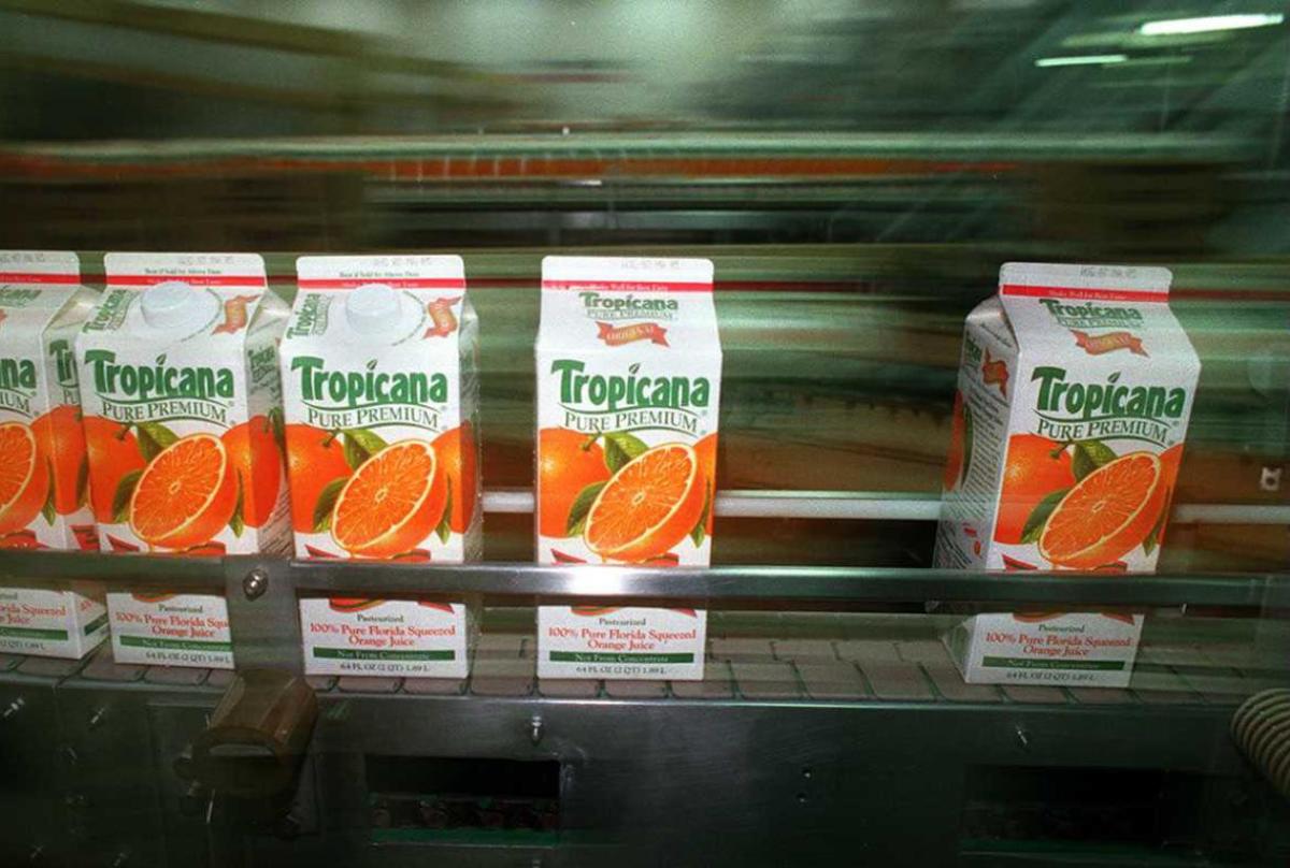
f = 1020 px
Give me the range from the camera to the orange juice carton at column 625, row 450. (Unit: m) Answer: 0.562
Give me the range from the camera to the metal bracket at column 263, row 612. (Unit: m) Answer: 0.544
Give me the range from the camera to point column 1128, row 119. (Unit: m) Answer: 0.661
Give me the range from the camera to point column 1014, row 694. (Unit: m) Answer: 0.598
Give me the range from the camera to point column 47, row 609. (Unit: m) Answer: 0.596
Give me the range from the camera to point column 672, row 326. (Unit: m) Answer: 0.564
